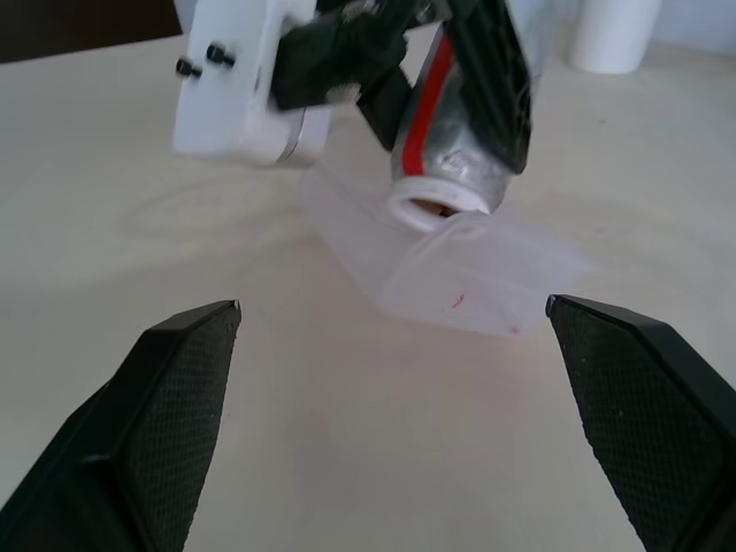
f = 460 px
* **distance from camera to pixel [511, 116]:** 160 mm.
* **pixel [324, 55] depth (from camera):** 130 mm.
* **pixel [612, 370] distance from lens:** 78 mm.
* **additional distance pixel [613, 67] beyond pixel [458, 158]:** 348 mm.
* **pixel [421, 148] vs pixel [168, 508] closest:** Pixel [168, 508].
